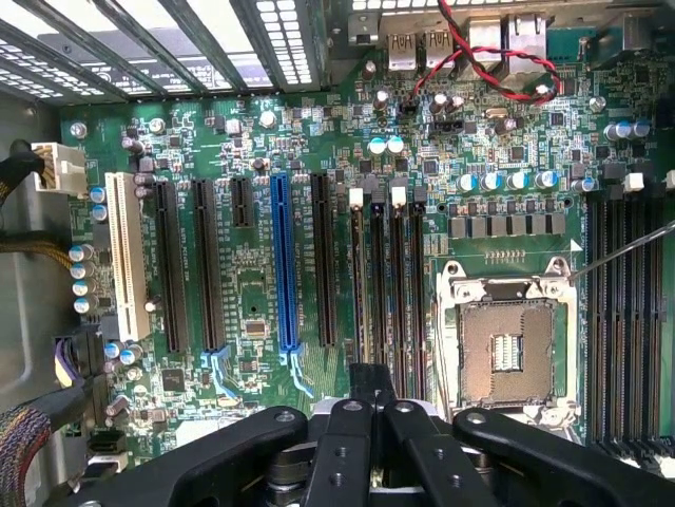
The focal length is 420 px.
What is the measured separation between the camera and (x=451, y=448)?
86mm

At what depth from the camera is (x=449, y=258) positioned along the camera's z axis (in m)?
0.221

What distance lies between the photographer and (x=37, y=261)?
20.6 centimetres

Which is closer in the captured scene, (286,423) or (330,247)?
(286,423)

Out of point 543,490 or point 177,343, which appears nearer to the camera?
point 543,490

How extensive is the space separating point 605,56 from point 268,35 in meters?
0.165

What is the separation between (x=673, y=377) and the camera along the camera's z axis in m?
0.222

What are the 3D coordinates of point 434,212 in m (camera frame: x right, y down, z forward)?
(0.051, -0.024, 0.219)

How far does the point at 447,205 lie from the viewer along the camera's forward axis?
21.9 centimetres

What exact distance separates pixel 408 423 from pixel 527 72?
16.4cm

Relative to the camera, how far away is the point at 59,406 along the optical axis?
0.164 m

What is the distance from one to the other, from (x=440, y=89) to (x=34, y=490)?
288 millimetres

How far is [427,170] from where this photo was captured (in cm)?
21.7

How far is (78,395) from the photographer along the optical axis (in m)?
0.172

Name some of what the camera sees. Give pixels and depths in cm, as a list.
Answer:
- ram [378,296]: 22.1 cm
- motherboard [253,284]: 22.4 cm
- empty processor socket [507,343]: 22.3 cm

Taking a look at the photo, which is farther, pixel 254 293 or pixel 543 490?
pixel 254 293

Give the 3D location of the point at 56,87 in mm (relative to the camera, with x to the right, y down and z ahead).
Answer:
(-130, -79, 191)

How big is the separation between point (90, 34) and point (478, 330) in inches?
8.47
